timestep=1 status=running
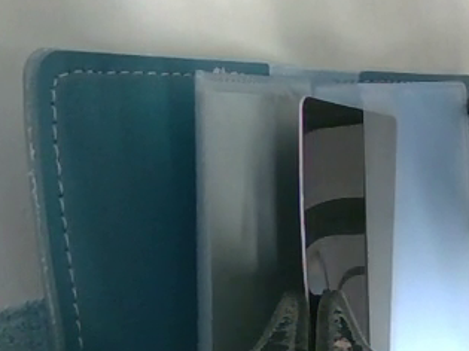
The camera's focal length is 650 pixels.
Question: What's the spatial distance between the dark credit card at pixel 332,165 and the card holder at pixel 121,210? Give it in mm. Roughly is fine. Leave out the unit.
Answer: 51

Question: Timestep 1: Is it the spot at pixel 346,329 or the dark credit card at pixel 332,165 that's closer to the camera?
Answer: spot at pixel 346,329

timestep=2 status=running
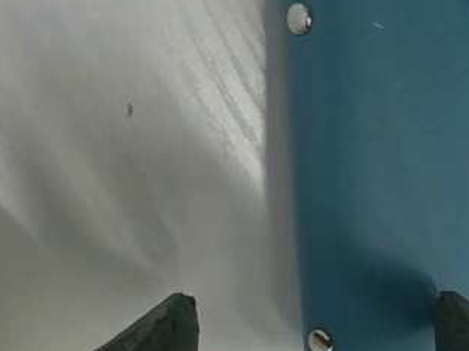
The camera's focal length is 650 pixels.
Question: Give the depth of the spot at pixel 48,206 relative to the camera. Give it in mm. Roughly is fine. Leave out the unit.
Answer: 150

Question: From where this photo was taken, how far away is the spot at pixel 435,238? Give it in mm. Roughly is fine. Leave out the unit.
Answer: 148

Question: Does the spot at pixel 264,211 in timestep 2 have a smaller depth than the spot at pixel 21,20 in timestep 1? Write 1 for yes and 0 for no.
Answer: 0

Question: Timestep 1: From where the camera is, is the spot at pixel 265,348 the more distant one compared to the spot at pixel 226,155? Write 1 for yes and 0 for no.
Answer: 0

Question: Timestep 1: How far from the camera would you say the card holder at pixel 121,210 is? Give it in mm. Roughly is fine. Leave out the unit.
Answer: 129

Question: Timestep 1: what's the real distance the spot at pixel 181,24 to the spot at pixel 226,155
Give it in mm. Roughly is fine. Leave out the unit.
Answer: 33

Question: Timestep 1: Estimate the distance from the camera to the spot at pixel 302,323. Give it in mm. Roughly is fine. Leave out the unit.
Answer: 119

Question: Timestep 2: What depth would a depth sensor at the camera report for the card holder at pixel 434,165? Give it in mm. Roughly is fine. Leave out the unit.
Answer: 146

